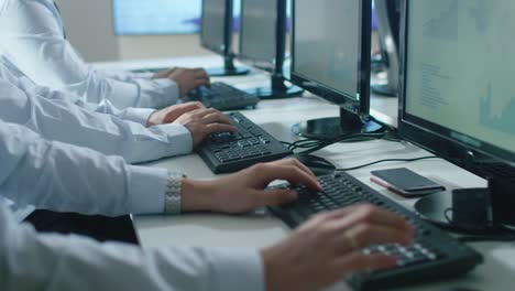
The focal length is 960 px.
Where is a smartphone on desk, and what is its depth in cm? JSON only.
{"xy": [405, 182], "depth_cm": 178.1}
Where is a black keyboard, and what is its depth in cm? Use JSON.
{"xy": [241, 147], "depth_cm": 198.0}
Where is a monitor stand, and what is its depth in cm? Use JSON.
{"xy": [336, 127], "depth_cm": 223.3}
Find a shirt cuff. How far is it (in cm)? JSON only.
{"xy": [146, 190], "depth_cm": 170.6}
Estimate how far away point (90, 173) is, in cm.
174.9
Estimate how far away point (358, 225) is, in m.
1.402
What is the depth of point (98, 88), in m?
2.682
